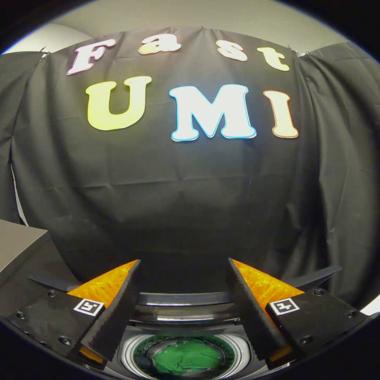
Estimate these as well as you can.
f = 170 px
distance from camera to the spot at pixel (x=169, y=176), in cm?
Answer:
About 71.3 cm from the camera.
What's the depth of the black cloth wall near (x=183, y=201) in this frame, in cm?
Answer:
Roughly 73.4 cm.
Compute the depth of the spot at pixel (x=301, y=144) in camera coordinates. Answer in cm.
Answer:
Estimated at 73.1 cm.
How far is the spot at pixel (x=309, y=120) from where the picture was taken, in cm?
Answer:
Around 68.0 cm.
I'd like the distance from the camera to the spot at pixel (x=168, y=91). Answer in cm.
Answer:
Its depth is about 66.5 cm.
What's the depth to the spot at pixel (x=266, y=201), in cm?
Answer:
Somewhere near 78.3 cm.
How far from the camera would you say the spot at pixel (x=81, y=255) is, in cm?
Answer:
Maybe 74.4 cm.
